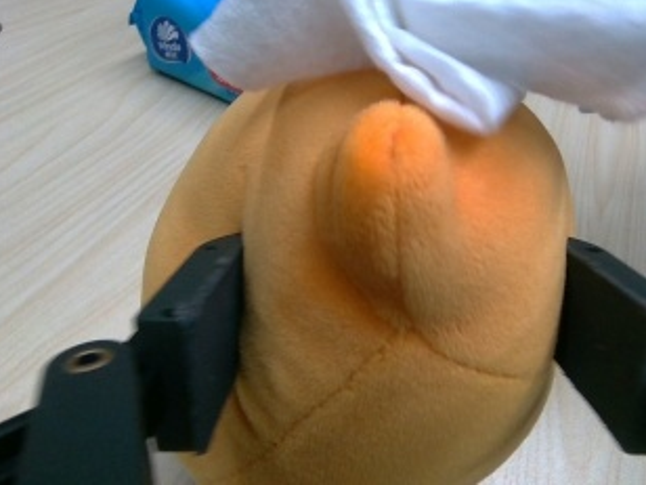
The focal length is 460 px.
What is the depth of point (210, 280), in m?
0.073
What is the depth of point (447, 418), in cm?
7.5
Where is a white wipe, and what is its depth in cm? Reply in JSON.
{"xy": [540, 45], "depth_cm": 8.5}
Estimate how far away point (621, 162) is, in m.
0.303
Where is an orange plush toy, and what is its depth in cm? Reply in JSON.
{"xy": [403, 242], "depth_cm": 6.9}
